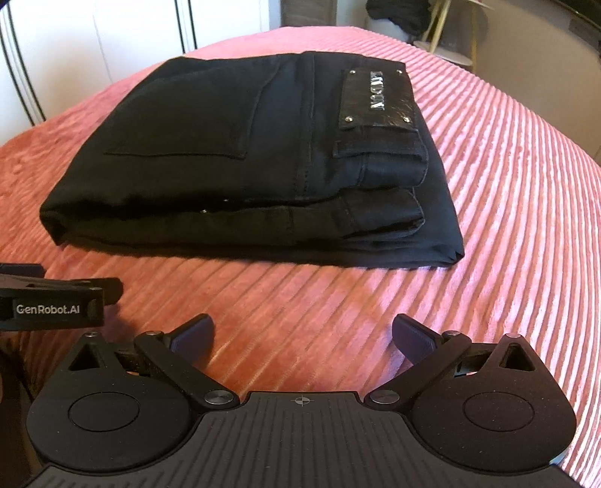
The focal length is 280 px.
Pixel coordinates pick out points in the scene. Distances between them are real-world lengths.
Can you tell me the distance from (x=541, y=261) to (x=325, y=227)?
0.183 meters

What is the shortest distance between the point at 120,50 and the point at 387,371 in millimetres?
1446

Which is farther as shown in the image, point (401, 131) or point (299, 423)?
point (401, 131)

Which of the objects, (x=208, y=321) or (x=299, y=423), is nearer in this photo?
(x=299, y=423)

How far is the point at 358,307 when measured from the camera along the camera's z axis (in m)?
0.151

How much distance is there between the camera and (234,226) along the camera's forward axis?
0.156 metres

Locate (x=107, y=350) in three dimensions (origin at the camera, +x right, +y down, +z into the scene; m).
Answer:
(-0.060, 0.031, 0.066)

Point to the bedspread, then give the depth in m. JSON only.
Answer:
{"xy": [506, 225], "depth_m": 0.184}

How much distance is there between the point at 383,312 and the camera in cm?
15.0

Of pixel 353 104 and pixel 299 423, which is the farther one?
pixel 353 104

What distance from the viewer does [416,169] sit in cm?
15.2

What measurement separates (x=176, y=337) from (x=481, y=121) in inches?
14.86

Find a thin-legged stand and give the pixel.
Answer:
[439, 27]

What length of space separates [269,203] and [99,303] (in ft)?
0.353

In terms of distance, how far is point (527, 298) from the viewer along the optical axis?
0.149m

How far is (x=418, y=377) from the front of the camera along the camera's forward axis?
2.49 inches

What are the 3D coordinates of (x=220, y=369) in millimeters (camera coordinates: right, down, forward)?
(-43, 61, 130)

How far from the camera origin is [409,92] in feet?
0.576

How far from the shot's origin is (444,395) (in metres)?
0.053
